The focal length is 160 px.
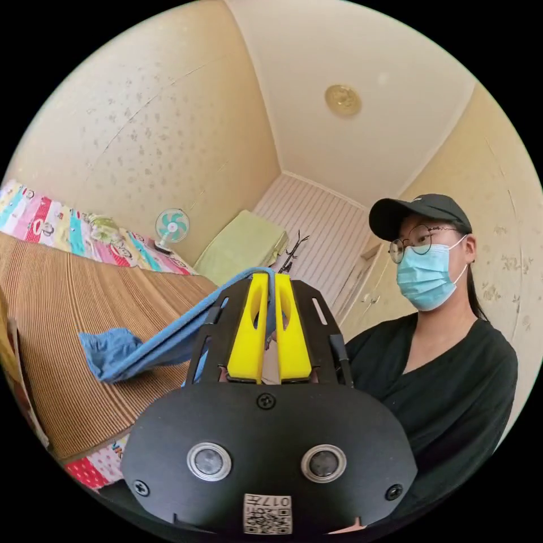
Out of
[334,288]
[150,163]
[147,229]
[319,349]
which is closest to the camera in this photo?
[319,349]

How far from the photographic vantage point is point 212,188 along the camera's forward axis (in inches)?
73.30

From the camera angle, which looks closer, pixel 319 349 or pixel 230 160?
pixel 319 349

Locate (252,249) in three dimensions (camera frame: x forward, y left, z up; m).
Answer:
(2.447, 0.312, 0.423)

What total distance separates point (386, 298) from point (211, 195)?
2305 mm

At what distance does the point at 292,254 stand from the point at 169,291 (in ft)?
6.752

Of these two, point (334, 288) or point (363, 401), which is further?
point (334, 288)

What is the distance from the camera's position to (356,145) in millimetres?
1593

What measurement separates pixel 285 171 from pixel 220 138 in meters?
1.799

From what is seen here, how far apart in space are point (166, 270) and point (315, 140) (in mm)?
2605

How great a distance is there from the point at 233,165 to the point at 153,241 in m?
1.470

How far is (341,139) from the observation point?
5.304 feet

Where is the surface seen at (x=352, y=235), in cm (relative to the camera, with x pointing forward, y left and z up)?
(268.8, -145.4, 77.2)

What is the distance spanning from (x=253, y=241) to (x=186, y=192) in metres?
1.219

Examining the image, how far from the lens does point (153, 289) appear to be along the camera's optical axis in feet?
2.524

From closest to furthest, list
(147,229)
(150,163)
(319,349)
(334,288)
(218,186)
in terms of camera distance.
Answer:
1. (319,349)
2. (150,163)
3. (147,229)
4. (218,186)
5. (334,288)

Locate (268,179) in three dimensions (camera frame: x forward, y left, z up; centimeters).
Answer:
(277.8, 7.4, 188.1)

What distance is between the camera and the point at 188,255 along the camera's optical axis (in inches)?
86.47

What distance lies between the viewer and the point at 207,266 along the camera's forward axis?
8.002 ft

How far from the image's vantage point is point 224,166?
70.76 inches

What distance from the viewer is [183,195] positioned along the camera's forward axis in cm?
157.5

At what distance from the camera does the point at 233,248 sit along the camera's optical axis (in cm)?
246.4

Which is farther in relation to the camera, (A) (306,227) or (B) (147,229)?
(A) (306,227)
